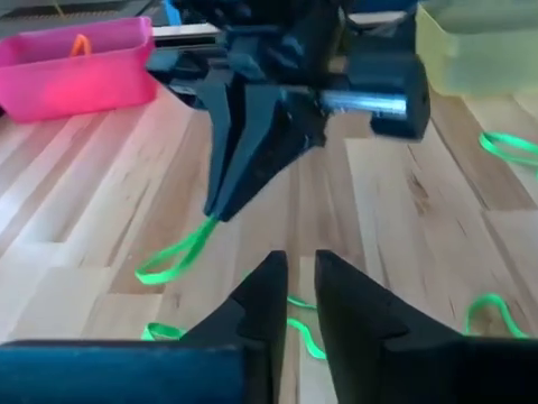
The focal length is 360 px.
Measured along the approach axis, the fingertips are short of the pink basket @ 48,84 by 0.315 m.
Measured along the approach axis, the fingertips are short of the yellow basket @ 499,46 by 0.288 m.
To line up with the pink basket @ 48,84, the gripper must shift left.
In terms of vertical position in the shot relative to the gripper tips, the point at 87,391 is further down.
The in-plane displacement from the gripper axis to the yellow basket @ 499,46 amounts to 0.212 m right and 0.081 m up.
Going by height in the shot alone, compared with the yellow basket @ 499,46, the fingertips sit lower.
